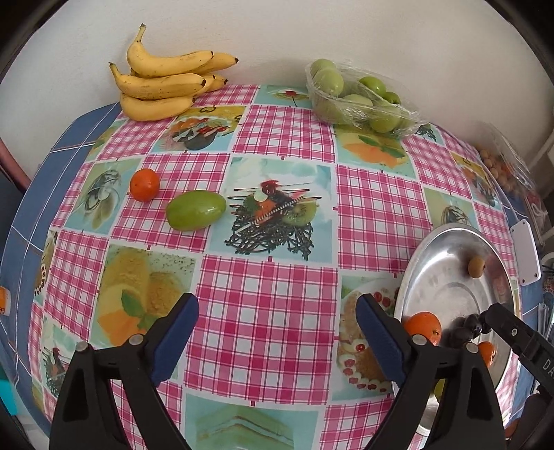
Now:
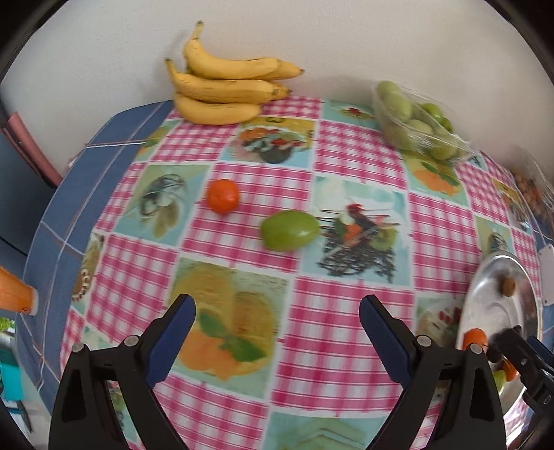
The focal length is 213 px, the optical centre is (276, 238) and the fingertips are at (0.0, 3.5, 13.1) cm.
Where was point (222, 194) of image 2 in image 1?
[141, 182]
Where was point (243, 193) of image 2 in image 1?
[164, 180]
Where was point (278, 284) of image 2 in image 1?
[186, 263]
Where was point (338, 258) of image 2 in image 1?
[247, 236]
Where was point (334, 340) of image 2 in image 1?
[240, 320]
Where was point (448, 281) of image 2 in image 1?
[385, 258]
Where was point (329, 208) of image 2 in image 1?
[243, 186]
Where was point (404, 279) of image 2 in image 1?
[325, 256]
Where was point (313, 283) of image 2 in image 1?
[220, 261]
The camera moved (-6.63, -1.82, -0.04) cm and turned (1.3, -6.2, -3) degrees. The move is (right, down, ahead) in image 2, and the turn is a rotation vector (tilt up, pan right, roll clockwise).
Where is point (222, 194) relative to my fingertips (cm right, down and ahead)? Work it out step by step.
Same point in image 1: (141, 182)
Lens distortion: too large to triangulate
Depth ~ 20.4 cm
Right of the camera ~ -5.3 cm
Down from the camera ~ -4.3 cm
Offset = (right, down, depth) - fingertips = (-5.3, -4.3, 20.4) - (0.0, 3.5, 13.1) = (-5.3, -7.8, 7.3) cm
Between the fingers? no
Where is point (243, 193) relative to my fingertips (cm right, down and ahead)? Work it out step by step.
Same point in image 1: (164, 180)
Lens distortion: too large to triangulate
Depth ~ 23.8 cm
Right of the camera = (x - centre x) * depth / focal length = (243 - 276) * 23.8 / 213 = -3.7 cm
Down from the camera = (y - centre y) * depth / focal length = (193 - 238) * 23.8 / 213 = -5.0 cm
Offset = (right, down, depth) - fingertips = (-3.7, -5.0, 23.8) - (0.0, 3.5, 13.1) = (-3.7, -8.5, 10.7) cm
Between the fingers? no
